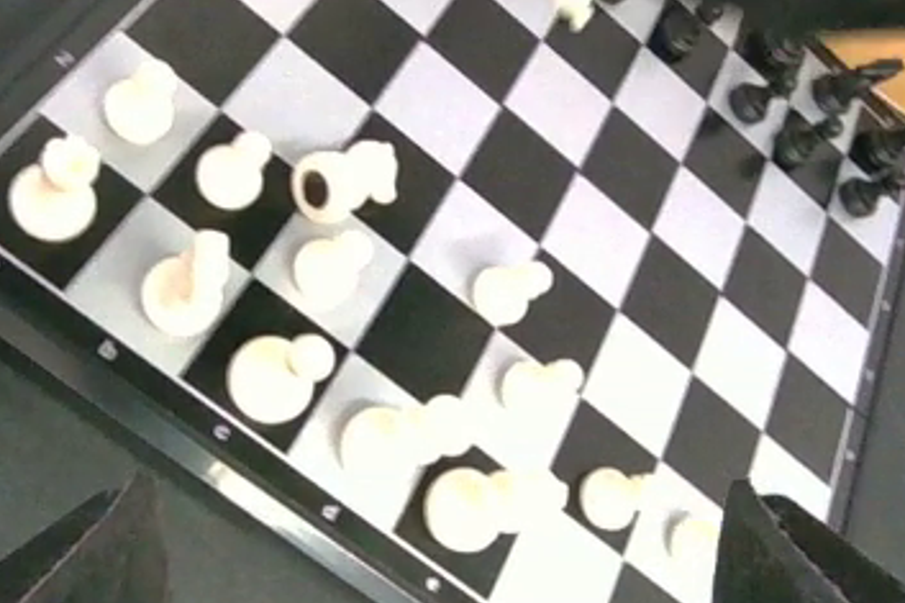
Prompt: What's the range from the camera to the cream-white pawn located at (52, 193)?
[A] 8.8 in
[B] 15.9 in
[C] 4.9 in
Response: [A] 8.8 in

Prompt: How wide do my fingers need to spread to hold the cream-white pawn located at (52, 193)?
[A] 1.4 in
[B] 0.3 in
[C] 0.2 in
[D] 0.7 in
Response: [D] 0.7 in

